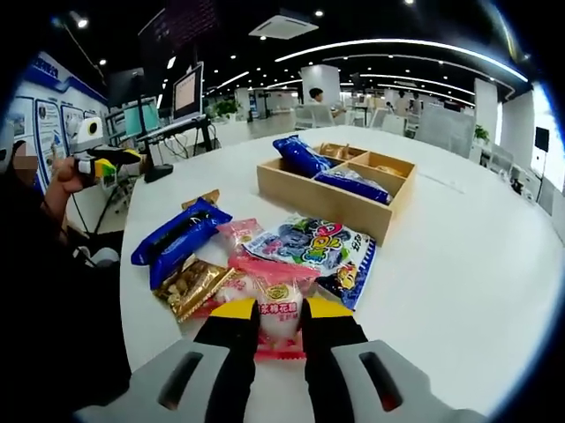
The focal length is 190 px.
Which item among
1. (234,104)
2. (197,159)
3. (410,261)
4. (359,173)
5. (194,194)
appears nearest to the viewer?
(410,261)

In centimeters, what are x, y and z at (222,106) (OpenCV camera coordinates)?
(-67.8, -124.3, 180.2)

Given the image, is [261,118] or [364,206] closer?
[364,206]

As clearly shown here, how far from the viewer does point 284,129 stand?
4.240m

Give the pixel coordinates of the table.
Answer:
(459, 264)

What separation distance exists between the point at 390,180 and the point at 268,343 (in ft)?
0.804

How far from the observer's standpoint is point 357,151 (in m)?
0.339

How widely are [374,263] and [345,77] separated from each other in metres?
6.297

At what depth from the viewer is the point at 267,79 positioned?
4.597 m

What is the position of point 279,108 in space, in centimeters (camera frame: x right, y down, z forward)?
(-4.9, -309.0, 483.1)

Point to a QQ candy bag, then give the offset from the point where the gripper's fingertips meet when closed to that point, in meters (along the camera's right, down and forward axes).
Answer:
[311, 243], offset (0.015, -0.030, 0.031)

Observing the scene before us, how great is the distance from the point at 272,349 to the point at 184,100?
0.979 meters

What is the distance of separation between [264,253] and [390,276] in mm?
116

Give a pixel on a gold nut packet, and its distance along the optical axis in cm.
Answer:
[188, 285], 13.8 cm

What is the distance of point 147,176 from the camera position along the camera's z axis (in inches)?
16.89

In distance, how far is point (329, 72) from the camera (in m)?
3.996

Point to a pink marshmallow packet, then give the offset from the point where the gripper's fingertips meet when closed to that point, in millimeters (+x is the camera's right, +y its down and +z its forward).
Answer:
(276, 307), offset (-14, -4, -33)

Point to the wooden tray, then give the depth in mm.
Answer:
[340,201], 193 mm

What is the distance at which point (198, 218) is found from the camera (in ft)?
0.594

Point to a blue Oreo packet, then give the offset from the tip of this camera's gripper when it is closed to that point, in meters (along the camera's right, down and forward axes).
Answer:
(180, 237), offset (-0.110, -0.032, 0.035)

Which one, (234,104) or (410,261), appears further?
(234,104)

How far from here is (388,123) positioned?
4052 millimetres

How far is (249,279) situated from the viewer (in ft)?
0.421
